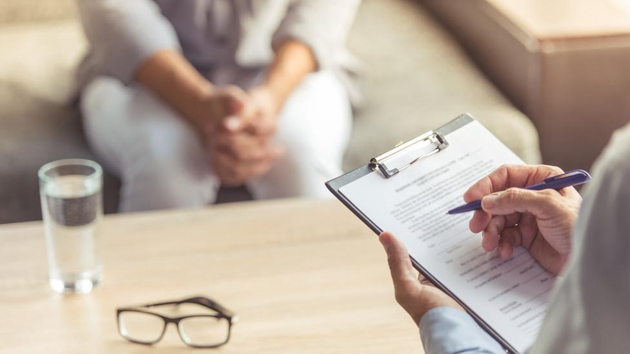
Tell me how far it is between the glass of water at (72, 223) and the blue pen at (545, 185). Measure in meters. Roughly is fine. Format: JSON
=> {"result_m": 0.6}
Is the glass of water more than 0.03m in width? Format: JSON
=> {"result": true}
